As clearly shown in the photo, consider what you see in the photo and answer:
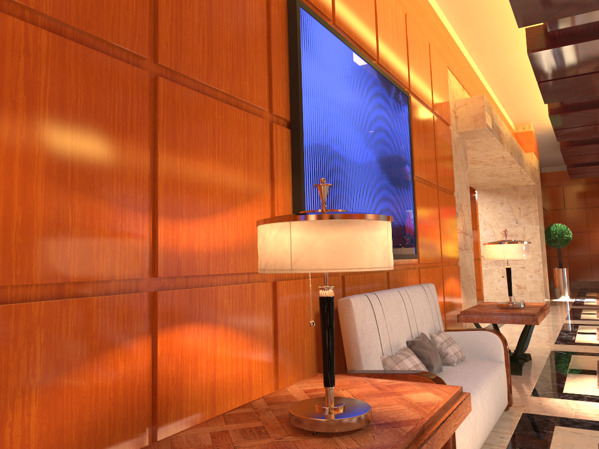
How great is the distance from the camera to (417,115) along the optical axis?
4.94 m

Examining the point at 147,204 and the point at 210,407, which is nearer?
the point at 147,204

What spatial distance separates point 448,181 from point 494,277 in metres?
7.16

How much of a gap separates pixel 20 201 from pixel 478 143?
685 centimetres

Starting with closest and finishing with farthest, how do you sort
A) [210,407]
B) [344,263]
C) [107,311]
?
[344,263] → [107,311] → [210,407]

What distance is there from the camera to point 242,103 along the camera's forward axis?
245cm

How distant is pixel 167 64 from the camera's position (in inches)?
78.4

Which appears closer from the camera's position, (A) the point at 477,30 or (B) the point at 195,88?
(B) the point at 195,88

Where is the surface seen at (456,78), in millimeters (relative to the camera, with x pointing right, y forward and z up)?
(2062, 6806, 1652)

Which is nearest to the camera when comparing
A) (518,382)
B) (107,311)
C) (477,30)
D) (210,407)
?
(107,311)

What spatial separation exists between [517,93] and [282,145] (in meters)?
8.41

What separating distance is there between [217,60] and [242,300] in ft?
3.49

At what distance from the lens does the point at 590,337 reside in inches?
278

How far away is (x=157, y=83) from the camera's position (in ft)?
6.37

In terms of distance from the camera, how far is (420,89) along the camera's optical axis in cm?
510

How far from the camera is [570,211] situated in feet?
57.6

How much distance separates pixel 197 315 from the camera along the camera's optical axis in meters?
2.03

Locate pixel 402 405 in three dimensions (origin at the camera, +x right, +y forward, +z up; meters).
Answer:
(0.37, 1.88, -0.73)

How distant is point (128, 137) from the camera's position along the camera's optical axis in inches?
70.7

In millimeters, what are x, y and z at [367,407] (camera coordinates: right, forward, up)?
(218, 1674, -657)

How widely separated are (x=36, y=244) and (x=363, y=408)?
1109 mm

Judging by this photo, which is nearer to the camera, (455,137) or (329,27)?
(329,27)

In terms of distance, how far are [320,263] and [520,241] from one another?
4.21 meters
